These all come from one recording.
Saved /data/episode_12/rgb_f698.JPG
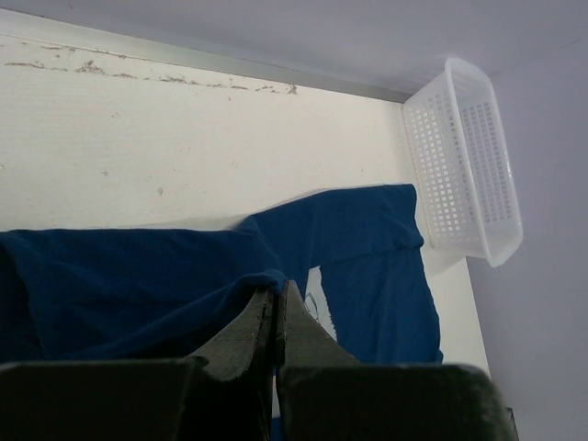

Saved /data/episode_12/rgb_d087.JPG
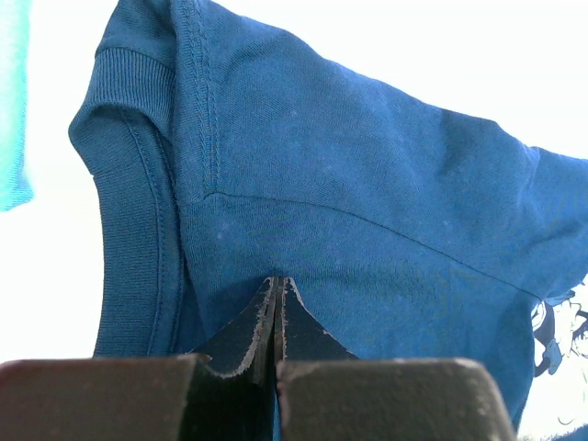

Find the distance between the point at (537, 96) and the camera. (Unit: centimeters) 23.0 cm.
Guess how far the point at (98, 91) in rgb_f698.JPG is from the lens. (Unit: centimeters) 27.5 cm or so.
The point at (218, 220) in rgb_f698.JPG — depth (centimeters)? Approximately 33.5 cm.
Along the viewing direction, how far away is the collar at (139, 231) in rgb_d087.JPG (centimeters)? It's roughly 12.5 cm from the lens.
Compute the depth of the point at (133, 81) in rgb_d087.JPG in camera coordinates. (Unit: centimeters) Somewhere near 11.7 cm.
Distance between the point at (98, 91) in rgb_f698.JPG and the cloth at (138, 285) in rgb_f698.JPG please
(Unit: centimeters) Looks like 15.3 cm.
